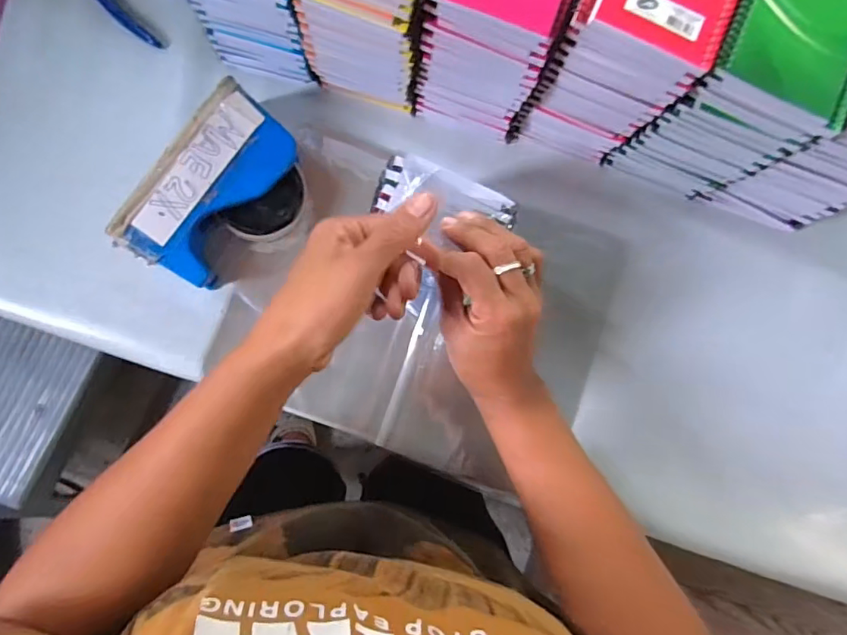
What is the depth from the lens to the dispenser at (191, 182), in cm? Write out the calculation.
Edges: (268, 115), (150, 263)
Physical span parallel to the image plane ≈ 16.3 cm
Apparent span = sqrt((268 - 150)^2 + (263 - 115)^2) = 189 px
Focal length ≈ 520 px
Depth = focal length * physical span / apparent span = 520 * 16.3 / 189 = 44.8 cm
